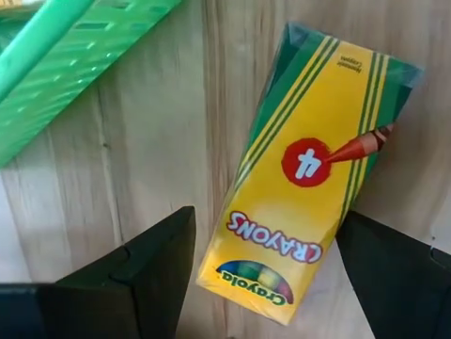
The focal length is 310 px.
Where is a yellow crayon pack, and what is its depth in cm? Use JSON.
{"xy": [339, 89], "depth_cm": 8.0}
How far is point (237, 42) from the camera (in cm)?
9.5
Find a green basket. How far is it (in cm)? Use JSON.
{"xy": [7, 88], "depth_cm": 5.7}
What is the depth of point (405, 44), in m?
0.085
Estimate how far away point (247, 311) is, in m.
0.130
